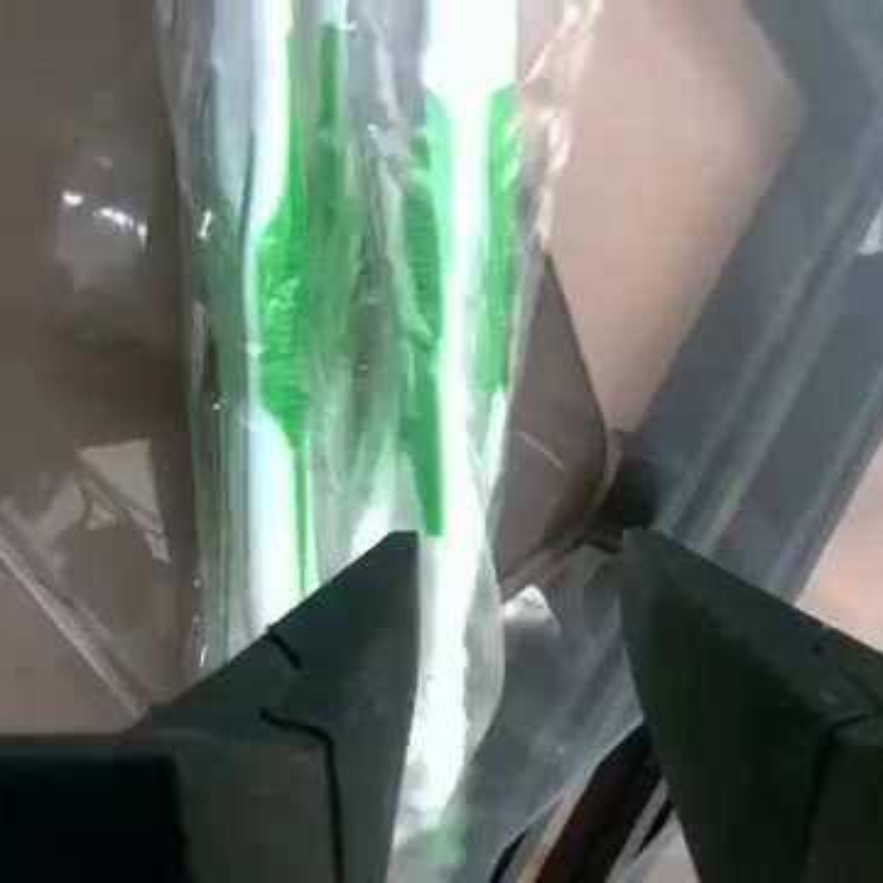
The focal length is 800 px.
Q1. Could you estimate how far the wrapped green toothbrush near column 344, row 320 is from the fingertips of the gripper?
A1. Looks like 4.5 centimeters.

